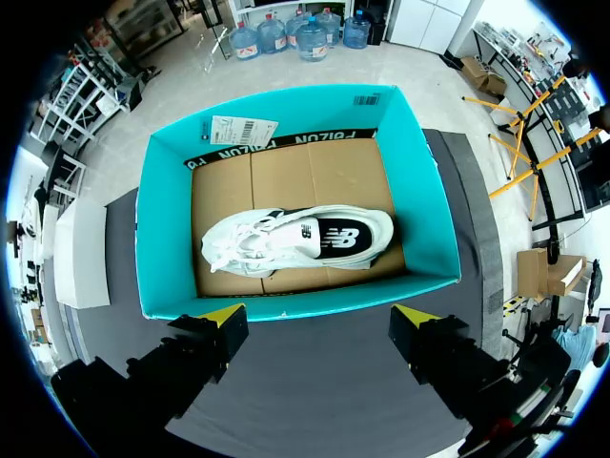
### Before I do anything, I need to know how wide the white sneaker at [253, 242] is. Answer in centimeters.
Somewhere near 7.3 cm.

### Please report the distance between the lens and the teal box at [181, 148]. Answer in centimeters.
Somewhere near 27.8 cm.

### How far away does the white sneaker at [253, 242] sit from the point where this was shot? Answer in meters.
Approximately 0.257 m.

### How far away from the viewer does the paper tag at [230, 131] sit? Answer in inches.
Approximately 10.9 in.

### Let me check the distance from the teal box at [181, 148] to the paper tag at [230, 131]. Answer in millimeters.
My estimate is 105 mm.

